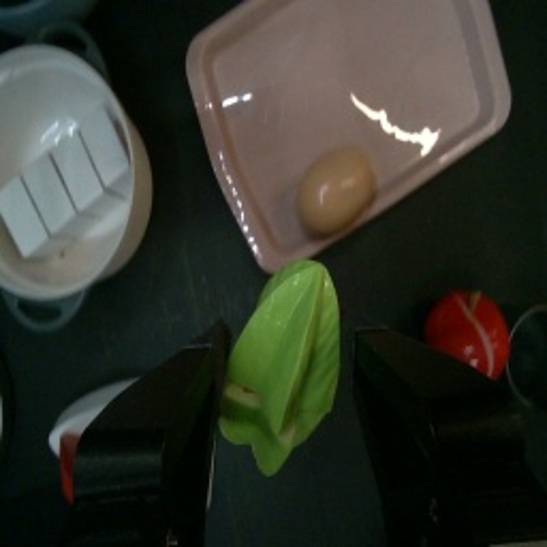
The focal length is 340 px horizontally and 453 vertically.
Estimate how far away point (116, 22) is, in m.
0.282
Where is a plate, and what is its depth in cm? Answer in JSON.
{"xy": [426, 86], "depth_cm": 28.5}
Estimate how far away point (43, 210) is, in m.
0.250
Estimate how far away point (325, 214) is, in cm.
25.0
